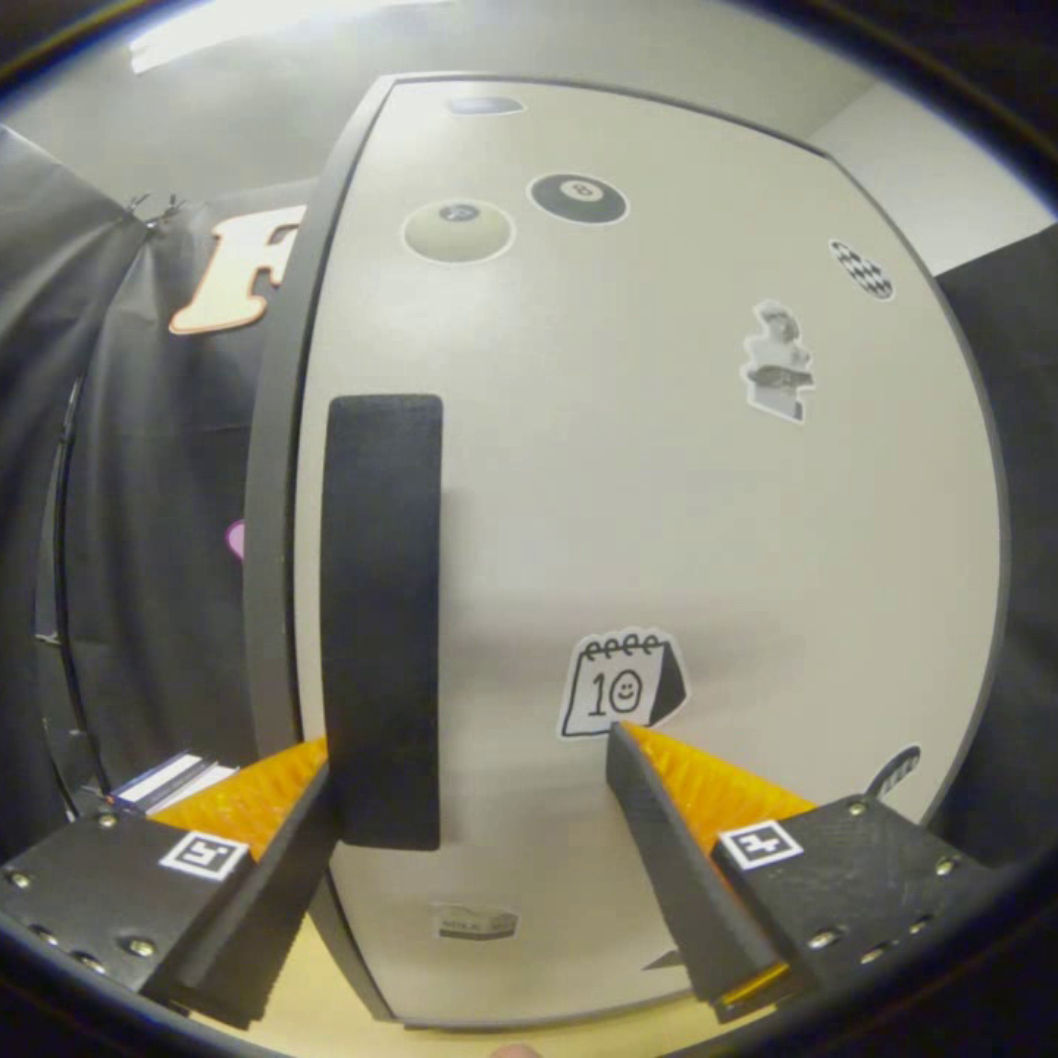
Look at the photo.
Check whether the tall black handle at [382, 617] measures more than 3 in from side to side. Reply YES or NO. NO
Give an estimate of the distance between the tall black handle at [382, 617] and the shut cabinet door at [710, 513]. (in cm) Around 11.6 cm
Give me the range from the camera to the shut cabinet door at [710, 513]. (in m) Around 0.156 m
